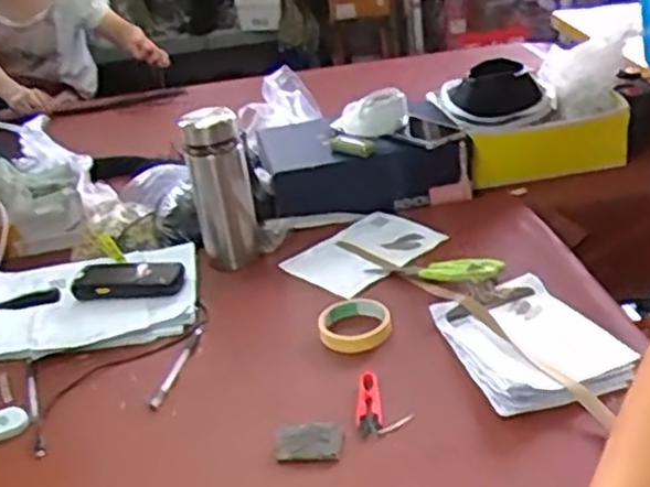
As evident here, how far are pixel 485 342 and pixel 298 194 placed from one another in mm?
414

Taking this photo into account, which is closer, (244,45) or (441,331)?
(441,331)

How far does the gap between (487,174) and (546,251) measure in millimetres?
211

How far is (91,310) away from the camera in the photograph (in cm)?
106.5

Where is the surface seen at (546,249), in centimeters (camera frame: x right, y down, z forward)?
(29.6, 0.8, 104.6)

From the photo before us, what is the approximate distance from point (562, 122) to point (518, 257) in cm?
31.2

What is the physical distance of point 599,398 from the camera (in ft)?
2.632

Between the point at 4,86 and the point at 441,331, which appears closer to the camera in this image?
the point at 441,331

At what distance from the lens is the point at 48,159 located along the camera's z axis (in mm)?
1319

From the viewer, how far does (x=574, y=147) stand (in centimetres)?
124.0

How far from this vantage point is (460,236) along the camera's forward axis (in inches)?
44.24

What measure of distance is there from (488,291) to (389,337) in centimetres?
13.9

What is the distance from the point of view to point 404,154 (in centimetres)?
118.1

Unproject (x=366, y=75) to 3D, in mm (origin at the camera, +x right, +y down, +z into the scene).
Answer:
(109, -435, 2049)

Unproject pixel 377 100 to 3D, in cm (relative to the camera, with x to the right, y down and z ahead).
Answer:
(8.0, -21.5, 119.2)

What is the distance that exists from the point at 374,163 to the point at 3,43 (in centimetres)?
142.7

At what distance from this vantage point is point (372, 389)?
0.853m

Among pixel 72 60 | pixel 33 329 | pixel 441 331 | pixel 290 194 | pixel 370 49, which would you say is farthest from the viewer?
pixel 370 49

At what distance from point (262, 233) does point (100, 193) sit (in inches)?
11.68

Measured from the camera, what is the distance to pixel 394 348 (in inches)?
36.10

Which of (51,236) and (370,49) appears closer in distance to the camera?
(51,236)

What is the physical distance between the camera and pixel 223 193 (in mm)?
1078

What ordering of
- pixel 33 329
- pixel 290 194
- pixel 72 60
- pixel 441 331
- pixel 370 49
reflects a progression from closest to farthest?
1. pixel 441 331
2. pixel 33 329
3. pixel 290 194
4. pixel 72 60
5. pixel 370 49
